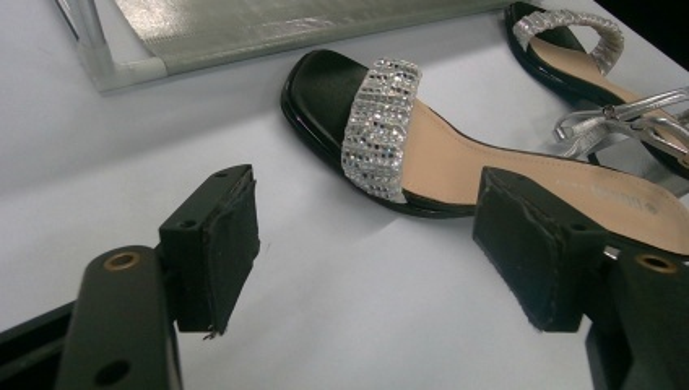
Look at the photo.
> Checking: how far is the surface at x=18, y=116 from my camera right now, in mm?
The surface at x=18, y=116 sits about 165 millimetres away.
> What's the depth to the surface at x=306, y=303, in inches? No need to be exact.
6 inches or so.
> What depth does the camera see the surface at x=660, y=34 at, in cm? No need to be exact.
52 centimetres.
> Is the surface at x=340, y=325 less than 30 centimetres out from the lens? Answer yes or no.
Yes
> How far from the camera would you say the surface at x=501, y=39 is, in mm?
Close to 352 millimetres.
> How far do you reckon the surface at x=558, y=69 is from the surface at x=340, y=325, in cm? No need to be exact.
The distance is about 31 centimetres.
